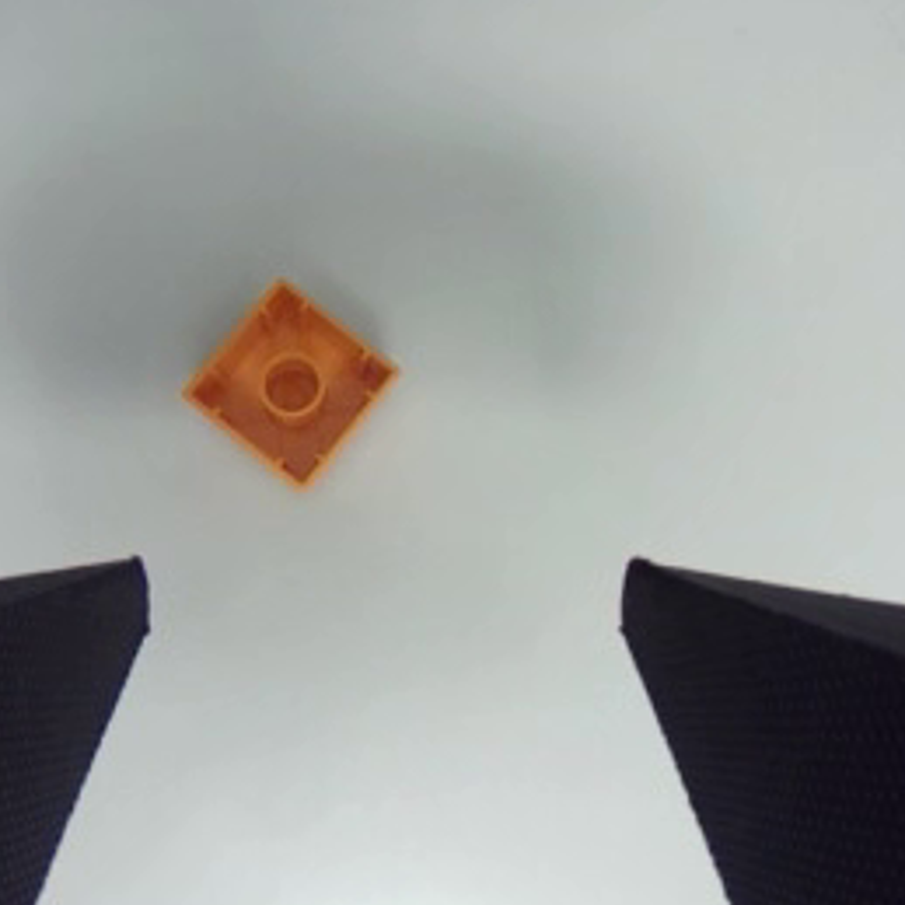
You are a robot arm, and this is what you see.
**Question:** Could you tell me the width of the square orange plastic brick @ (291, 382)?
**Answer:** Roughly 3.2 cm

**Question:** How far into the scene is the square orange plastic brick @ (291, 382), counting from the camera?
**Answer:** Roughly 16.4 cm

